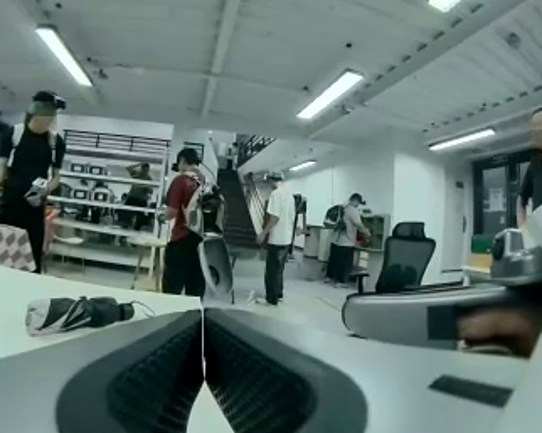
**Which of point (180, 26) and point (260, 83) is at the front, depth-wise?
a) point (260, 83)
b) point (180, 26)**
b) point (180, 26)

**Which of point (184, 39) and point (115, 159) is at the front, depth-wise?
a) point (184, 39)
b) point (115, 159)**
a) point (184, 39)

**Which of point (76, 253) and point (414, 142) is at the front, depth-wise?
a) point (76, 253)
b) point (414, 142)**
a) point (76, 253)

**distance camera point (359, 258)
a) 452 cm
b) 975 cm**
a) 452 cm

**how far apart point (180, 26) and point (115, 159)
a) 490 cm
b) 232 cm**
b) 232 cm

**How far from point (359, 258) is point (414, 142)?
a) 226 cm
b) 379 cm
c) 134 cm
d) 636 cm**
a) 226 cm

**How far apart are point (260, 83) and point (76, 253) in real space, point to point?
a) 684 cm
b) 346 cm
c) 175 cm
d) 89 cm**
b) 346 cm

